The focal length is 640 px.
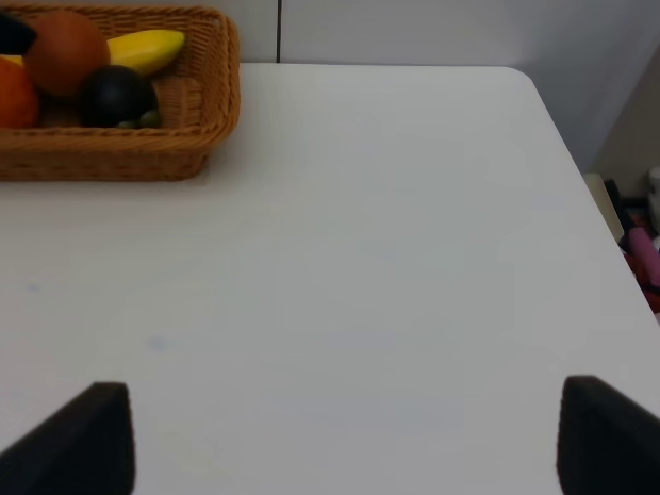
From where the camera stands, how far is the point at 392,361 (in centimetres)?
43.1

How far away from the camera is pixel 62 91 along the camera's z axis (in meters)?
0.53

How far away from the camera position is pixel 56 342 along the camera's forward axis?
0.42 meters

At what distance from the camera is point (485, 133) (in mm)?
617

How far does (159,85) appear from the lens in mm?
611

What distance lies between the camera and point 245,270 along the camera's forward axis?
47.5 cm

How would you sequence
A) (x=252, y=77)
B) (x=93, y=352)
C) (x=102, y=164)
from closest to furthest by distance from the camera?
(x=93, y=352) < (x=102, y=164) < (x=252, y=77)

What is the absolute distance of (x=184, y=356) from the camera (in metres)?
0.42

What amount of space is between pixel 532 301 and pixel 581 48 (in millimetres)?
341

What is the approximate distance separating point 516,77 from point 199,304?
437mm

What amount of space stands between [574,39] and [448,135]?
18.9 centimetres

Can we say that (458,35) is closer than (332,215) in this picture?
No

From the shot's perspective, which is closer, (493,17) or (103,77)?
(103,77)

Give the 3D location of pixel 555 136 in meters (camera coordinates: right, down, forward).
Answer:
(0.216, -0.106, 0.622)

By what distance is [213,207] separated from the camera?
1.701 ft

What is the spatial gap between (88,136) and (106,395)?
0.39 m

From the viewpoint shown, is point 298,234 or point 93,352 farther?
point 298,234

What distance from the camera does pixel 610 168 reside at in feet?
2.80

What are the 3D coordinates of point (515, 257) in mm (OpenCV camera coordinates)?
(146, 8, 507)

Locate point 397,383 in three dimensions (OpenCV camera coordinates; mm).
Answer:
(44, 89, 420)

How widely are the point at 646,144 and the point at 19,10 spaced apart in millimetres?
728

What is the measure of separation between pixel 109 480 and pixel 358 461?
0.29 m

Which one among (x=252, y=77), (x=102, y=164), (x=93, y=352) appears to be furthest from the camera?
(x=252, y=77)
